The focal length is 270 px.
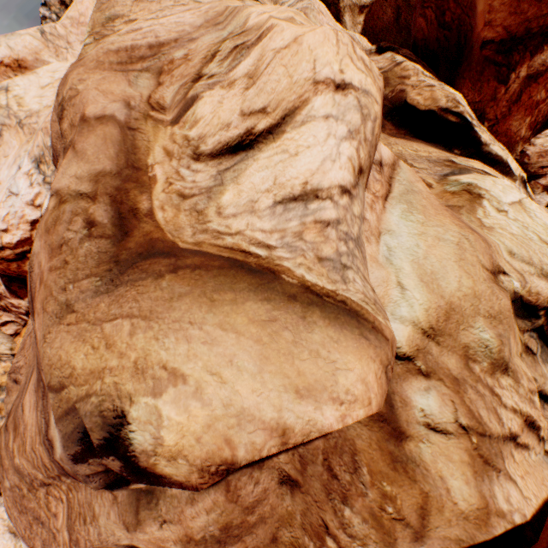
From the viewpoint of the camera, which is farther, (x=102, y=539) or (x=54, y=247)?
(x=102, y=539)

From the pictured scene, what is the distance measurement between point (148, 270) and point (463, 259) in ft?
18.5

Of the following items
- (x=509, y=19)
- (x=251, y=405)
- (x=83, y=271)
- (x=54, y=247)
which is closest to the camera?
(x=251, y=405)

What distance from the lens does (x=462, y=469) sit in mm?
4602

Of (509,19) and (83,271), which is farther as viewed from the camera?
(509,19)

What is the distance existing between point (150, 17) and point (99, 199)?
684cm

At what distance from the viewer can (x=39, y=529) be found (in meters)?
7.12

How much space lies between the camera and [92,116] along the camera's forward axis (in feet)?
19.9

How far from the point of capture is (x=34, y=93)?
26234 mm

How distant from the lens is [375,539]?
4598 mm

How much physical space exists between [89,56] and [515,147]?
16.2 metres

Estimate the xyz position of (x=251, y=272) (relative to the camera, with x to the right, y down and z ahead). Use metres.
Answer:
(-0.34, -0.02, 4.12)

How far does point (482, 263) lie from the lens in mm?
5199

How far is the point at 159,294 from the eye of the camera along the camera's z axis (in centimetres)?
418

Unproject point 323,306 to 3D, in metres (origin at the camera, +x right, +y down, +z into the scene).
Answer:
(0.67, 0.44, 3.73)

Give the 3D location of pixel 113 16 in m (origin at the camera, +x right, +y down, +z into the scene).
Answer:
(-5.69, -9.13, 9.72)

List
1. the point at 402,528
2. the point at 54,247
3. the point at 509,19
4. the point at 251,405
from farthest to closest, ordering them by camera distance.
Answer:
the point at 509,19
the point at 54,247
the point at 402,528
the point at 251,405

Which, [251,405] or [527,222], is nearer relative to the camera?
[251,405]

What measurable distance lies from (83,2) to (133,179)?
3838 centimetres

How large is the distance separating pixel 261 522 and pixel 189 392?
4136 millimetres

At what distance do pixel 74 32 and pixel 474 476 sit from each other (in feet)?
147

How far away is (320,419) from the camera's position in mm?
3299

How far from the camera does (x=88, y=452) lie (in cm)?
473
